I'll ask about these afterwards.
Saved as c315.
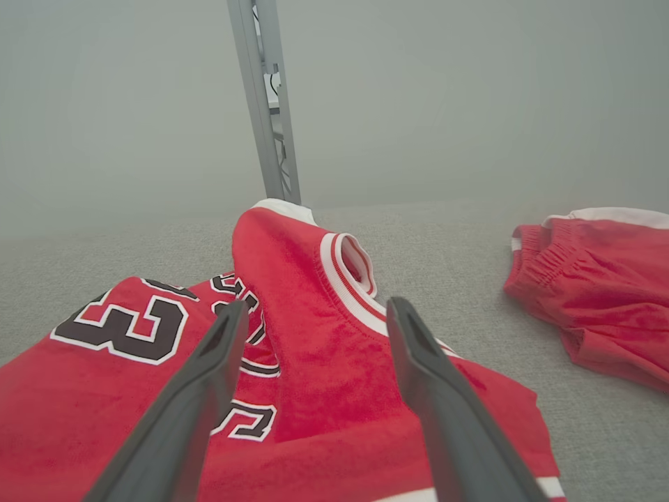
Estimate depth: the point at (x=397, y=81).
about 0.614 m
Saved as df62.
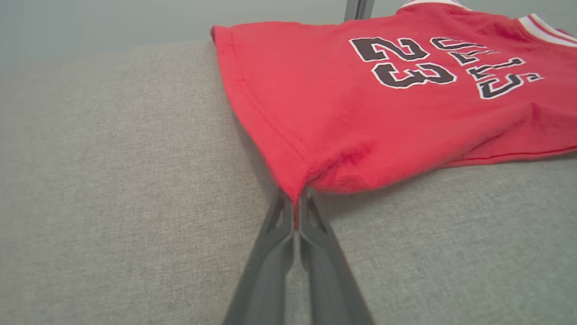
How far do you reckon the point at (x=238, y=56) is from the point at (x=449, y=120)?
about 0.184 m
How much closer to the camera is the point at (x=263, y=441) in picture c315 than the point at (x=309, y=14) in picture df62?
0.433 m
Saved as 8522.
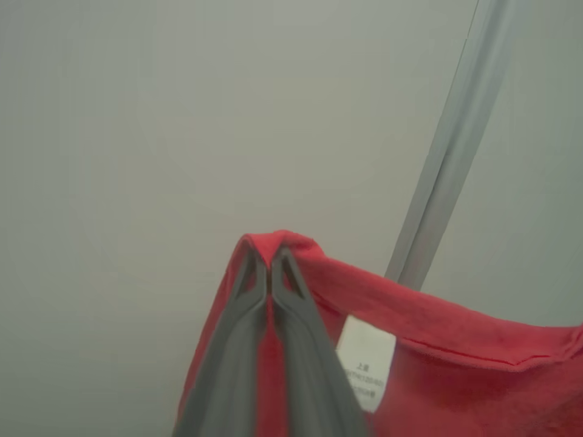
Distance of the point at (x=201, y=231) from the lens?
about 0.359 m
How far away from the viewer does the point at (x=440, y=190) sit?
about 0.399 m
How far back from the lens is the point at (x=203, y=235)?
about 0.361 m
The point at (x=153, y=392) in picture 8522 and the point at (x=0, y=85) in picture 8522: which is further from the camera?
the point at (x=153, y=392) in picture 8522
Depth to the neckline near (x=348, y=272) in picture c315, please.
about 0.221 m
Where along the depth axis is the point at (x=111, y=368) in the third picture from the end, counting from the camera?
about 0.179 m
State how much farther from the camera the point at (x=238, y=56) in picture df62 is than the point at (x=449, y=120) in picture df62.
about 0.056 m
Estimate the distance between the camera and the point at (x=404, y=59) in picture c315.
about 0.597 m
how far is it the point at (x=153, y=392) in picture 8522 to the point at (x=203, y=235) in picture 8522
about 0.249 m
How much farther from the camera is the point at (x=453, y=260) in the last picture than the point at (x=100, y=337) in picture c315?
0.248 m
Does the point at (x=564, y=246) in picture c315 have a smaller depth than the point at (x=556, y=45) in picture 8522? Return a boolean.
true
